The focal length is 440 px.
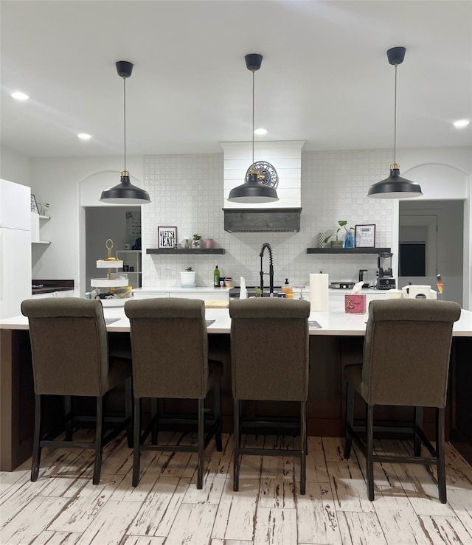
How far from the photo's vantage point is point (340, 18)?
267cm

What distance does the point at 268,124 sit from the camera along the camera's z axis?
474cm

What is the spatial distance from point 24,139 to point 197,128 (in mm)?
2137

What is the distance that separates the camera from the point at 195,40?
9.61 feet

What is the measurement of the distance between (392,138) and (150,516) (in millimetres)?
4741

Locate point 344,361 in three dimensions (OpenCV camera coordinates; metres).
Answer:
(0.73, 0.59, 2.95)

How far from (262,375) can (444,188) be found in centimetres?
447

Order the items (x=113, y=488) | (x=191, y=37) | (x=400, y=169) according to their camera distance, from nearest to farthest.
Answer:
(x=113, y=488) < (x=191, y=37) < (x=400, y=169)

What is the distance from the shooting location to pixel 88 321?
246 centimetres

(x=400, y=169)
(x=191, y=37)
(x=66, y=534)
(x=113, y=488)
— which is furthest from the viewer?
(x=400, y=169)

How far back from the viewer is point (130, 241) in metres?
7.88

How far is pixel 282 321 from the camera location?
2344mm

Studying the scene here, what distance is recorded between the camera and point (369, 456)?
2373mm

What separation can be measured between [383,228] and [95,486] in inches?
183

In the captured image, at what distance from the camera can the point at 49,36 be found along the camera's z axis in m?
2.88

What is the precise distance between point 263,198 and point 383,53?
51.1 inches

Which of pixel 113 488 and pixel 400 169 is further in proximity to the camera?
pixel 400 169

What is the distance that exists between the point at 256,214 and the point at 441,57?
283 centimetres

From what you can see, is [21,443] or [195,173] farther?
[195,173]

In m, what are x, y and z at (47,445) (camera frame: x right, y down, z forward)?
(-1.09, 1.00, 2.55)

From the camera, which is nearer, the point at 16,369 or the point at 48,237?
the point at 16,369

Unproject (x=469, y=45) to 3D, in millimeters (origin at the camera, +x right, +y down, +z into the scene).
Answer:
(1575, -1533, 2990)

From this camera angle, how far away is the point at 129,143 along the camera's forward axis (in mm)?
5473
